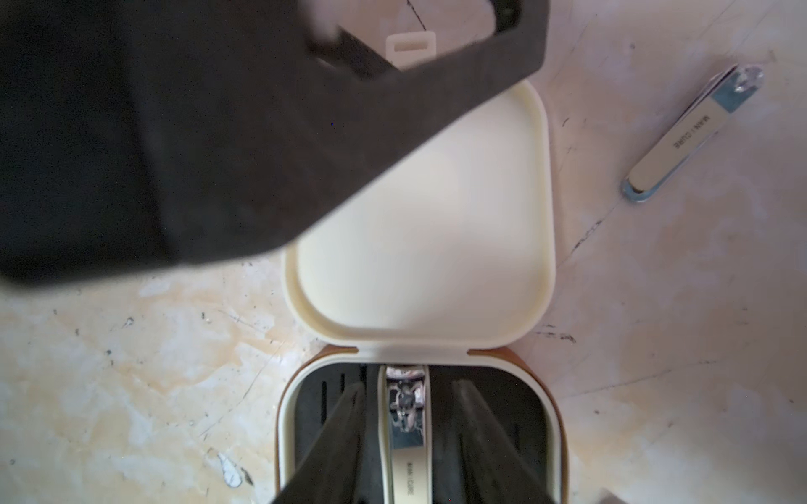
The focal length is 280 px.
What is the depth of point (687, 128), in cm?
11.4
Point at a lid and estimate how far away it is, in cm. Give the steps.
Location: (427, 265)
Edges: (331, 342), (550, 183)
Apparent span = √((550 - 331)² + (342 - 183)²) = 271 px
Real span ≈ 11.1 cm
Depth = focal length · real span / apparent span = 280 · 11.1 / 271 = 11.5 cm
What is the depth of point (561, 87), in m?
0.121
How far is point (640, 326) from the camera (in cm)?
11.7
